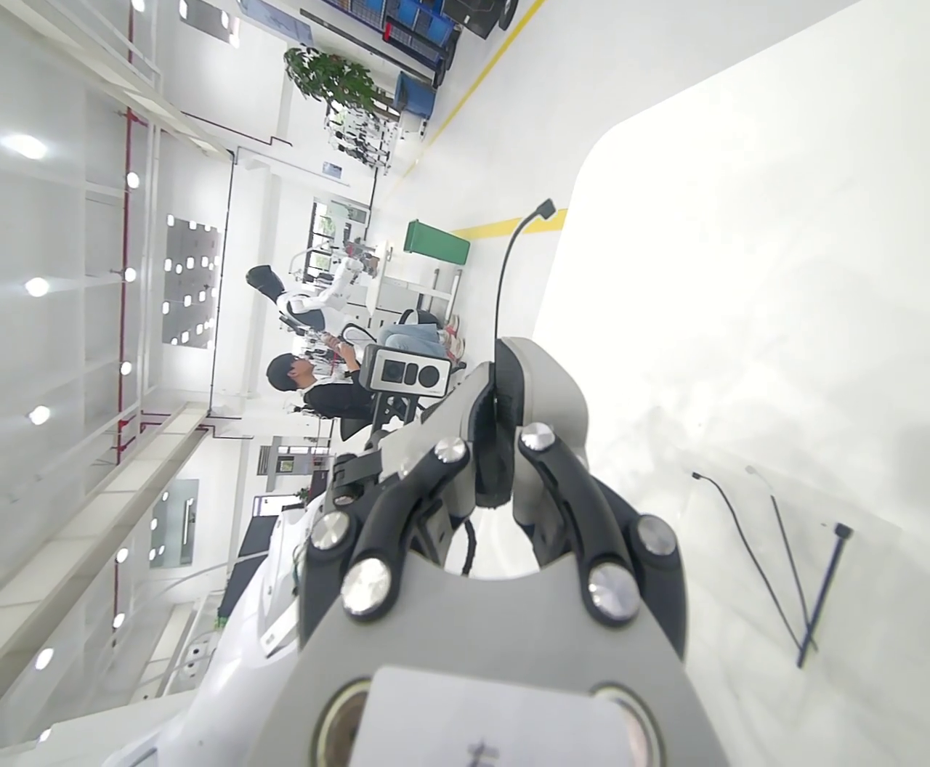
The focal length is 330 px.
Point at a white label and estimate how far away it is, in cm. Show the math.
Pixel: (421, 717)
Endpoints: (362, 716), (622, 716)
Span in pixels = 622 - 362 = 260 px
Actual span ≈ 3.3 cm
Depth = focal length × actual span / span in pixels = 330 × 3.3 / 260 = 4.2 cm
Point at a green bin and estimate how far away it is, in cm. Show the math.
Pixel: (424, 240)
Endpoints: (406, 234), (468, 250)
Span in pixels = √((468 - 406)² + (250 - 234)²) = 64 px
Actual span ≈ 47.5 cm
Depth = focal length × actual span / span in pixels = 330 × 47.5 / 64 = 244.9 cm
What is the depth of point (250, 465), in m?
5.23
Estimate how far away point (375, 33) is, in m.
3.78
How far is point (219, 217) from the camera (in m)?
5.11
